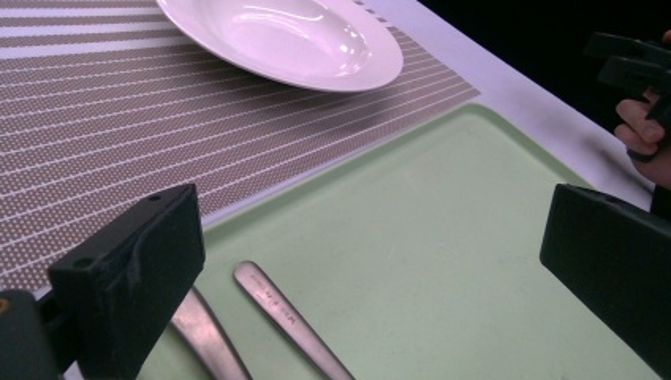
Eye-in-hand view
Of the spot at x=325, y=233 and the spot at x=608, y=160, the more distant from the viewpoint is the spot at x=608, y=160.
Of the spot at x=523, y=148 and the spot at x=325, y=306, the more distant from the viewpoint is the spot at x=523, y=148.
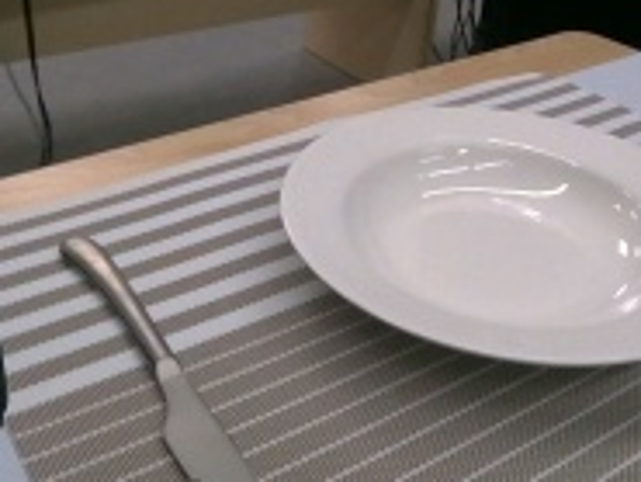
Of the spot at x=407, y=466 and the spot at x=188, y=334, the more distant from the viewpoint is the spot at x=188, y=334.
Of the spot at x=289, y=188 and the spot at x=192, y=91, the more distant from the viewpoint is the spot at x=192, y=91.
